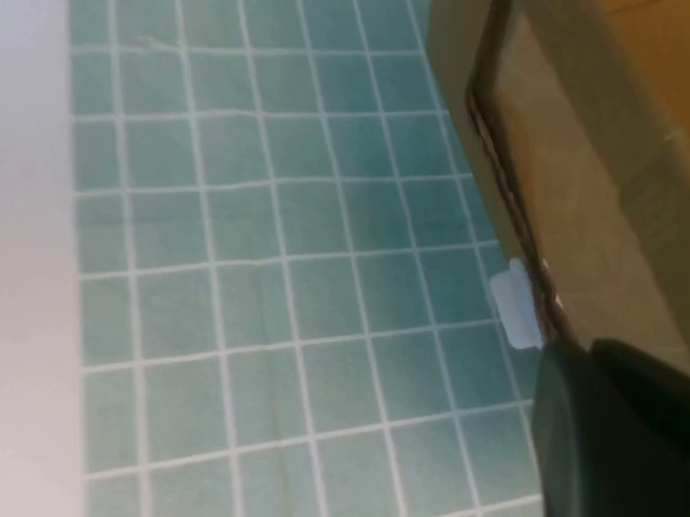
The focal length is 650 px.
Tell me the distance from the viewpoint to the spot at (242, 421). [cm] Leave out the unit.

31.9

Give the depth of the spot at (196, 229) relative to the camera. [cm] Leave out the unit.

35.5

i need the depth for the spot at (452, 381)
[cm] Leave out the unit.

36.2

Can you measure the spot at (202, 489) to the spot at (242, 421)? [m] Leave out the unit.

0.036

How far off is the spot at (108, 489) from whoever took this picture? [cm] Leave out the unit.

28.9

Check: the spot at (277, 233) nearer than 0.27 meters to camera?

No.

